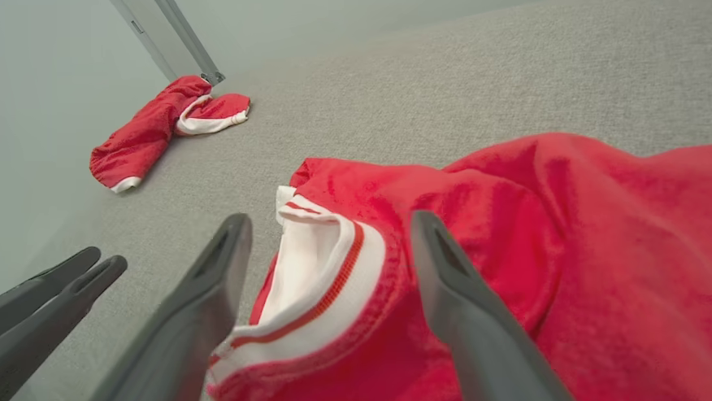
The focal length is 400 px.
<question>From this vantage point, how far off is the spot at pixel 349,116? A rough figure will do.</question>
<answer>13 in</answer>
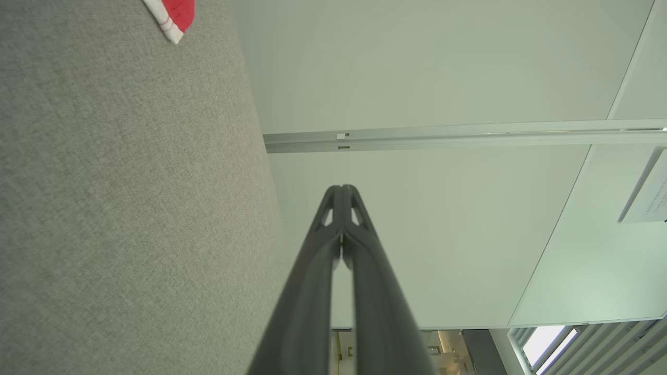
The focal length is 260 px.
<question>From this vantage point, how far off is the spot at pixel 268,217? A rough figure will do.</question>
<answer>15 in</answer>
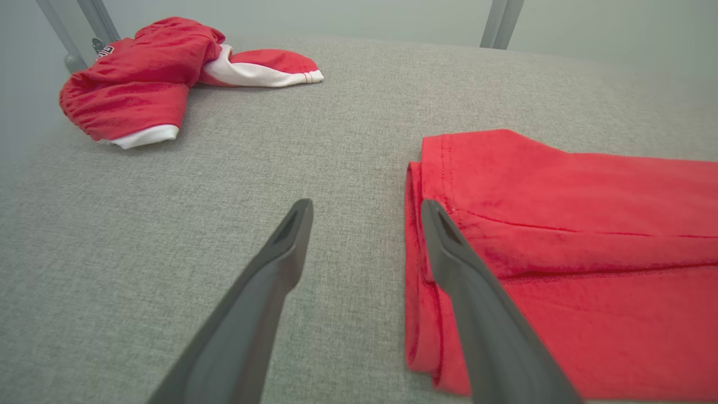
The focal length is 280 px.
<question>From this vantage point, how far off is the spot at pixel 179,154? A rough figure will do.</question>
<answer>7 in</answer>
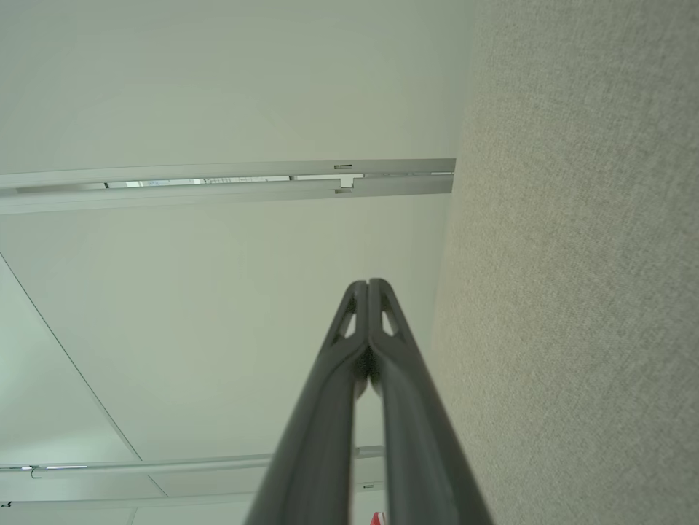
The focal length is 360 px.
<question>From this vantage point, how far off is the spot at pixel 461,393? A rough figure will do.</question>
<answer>14 in</answer>
